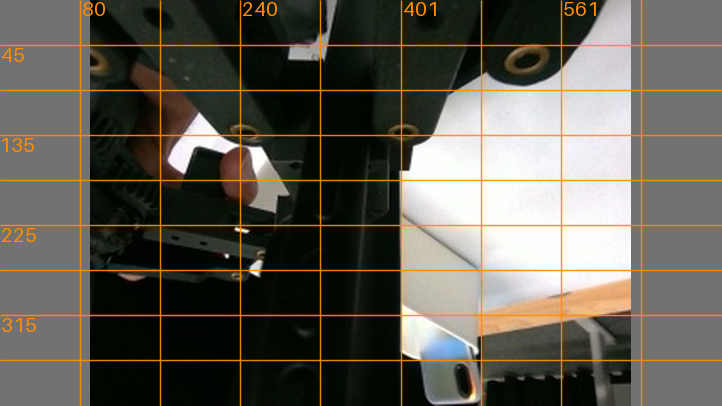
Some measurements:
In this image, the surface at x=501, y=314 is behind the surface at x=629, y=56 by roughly 12 inches.
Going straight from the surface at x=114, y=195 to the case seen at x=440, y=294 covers 11 inches.
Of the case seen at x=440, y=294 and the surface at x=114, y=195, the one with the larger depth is the case seen at x=440, y=294.
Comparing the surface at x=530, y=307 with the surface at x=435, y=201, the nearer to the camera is the surface at x=435, y=201.
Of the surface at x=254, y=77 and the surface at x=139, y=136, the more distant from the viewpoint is the surface at x=139, y=136.
